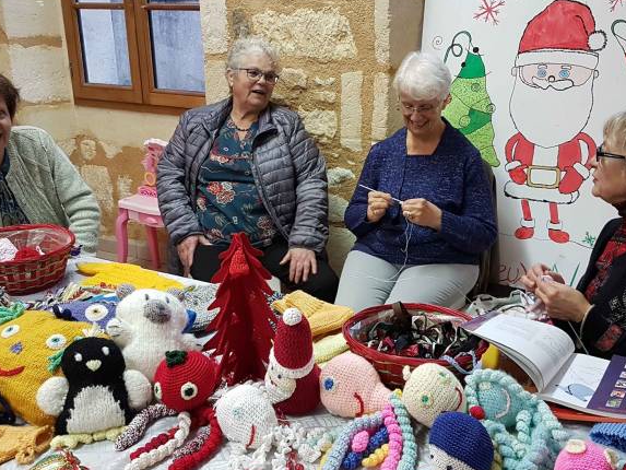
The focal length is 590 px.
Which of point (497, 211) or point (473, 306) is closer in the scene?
point (473, 306)

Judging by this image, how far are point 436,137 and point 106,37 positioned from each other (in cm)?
249

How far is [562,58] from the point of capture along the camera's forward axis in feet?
7.69

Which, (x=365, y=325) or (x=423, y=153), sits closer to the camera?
(x=365, y=325)

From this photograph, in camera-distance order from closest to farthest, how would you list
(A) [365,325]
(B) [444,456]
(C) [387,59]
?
(B) [444,456]
(A) [365,325]
(C) [387,59]

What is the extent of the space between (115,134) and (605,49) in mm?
2910

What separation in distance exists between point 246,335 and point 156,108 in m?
2.76

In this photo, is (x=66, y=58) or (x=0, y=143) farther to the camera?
(x=66, y=58)

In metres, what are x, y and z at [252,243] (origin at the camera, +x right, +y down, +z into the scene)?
(-0.26, 0.04, 2.59)

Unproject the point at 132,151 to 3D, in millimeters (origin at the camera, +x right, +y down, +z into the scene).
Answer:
(-1151, -534, 3856)

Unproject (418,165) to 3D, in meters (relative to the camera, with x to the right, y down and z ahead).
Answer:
(0.41, -0.26, 2.26)

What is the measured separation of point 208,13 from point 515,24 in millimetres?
1425

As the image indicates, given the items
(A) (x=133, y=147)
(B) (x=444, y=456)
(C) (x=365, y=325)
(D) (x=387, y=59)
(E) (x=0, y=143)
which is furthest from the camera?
(A) (x=133, y=147)

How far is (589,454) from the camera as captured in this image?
935mm

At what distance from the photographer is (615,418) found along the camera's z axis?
1.09 m

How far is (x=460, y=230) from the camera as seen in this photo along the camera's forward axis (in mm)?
2113

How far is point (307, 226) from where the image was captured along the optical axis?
2.56 metres

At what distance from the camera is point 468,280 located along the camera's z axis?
7.35 feet

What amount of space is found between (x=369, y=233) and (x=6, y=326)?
1414mm

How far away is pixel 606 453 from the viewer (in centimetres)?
94

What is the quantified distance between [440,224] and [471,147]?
0.38 m

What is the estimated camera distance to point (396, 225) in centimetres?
227

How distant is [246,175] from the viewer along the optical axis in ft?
8.49
